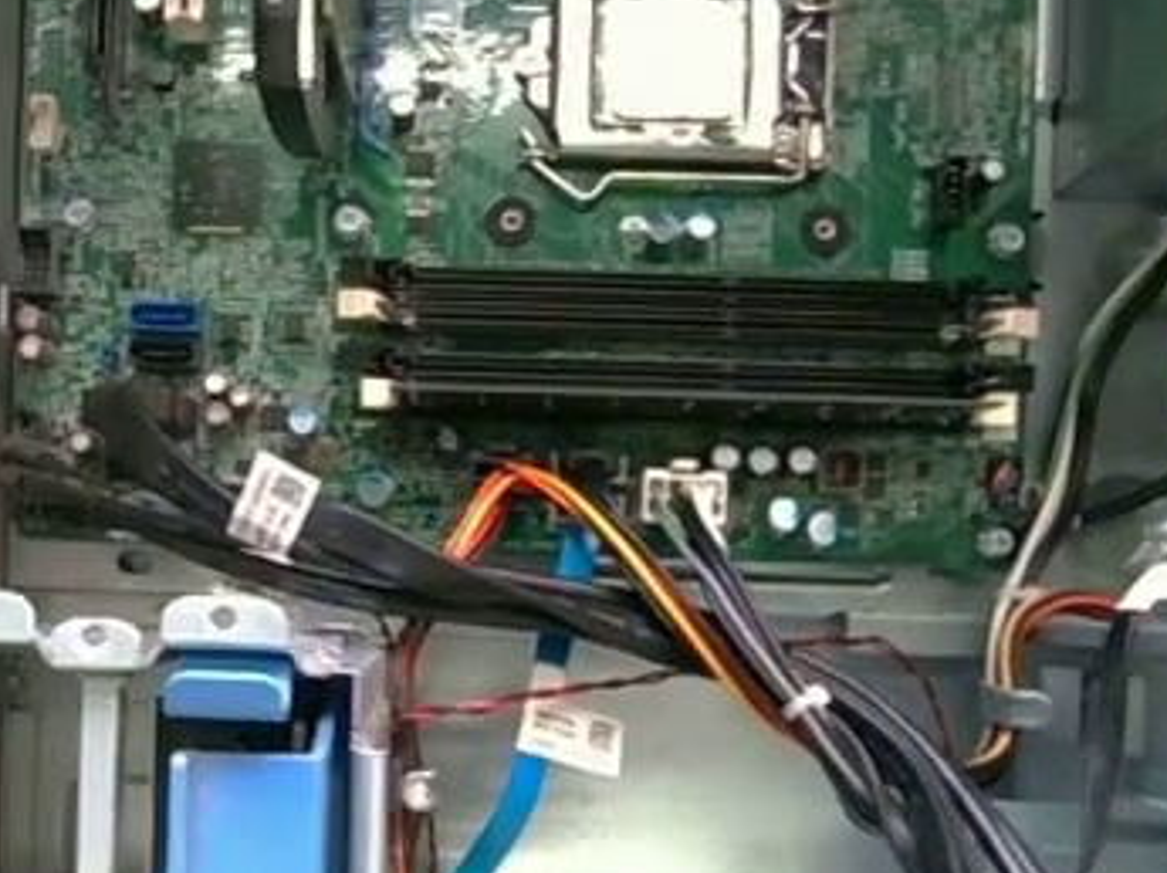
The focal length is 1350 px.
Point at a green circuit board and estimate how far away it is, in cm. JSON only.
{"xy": [157, 181], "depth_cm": 32.5}
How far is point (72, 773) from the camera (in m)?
0.344
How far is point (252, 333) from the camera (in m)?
0.324
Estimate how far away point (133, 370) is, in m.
0.324
